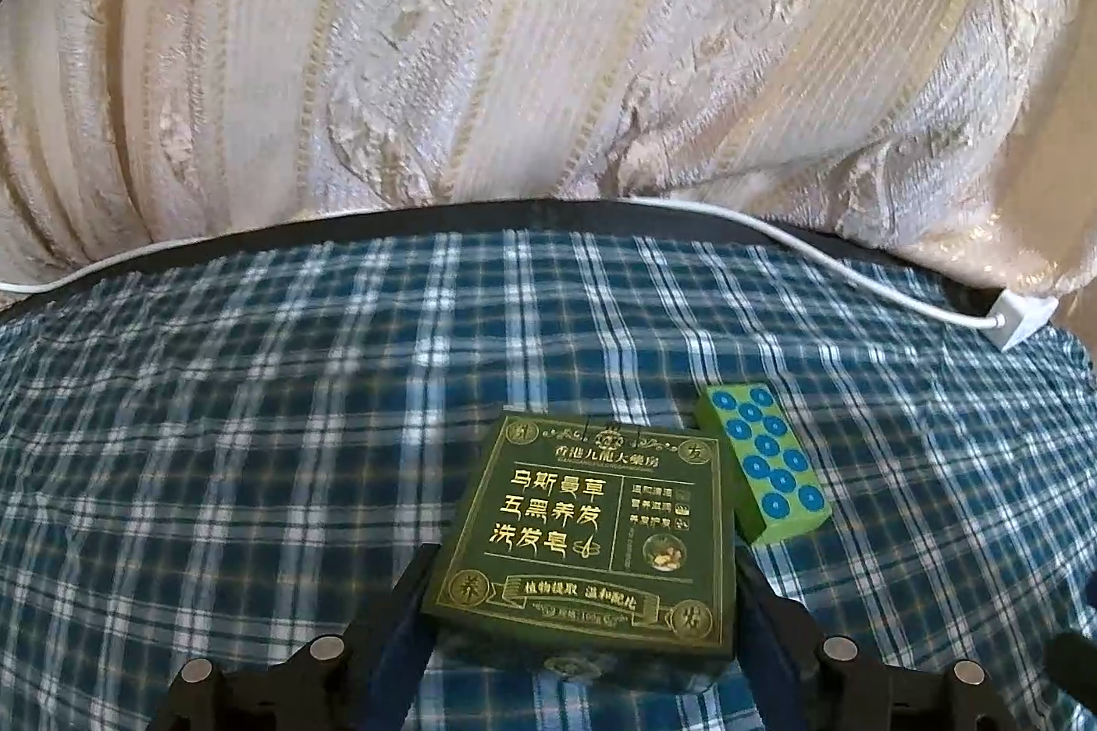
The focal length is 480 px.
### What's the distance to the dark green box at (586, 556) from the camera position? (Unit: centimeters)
10.1 cm.

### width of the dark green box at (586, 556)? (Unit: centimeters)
Maybe 6.3 cm.

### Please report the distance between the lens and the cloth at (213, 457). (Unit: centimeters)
That's 14.2 cm.

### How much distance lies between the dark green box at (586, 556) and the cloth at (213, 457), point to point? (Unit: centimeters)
~14.6 cm

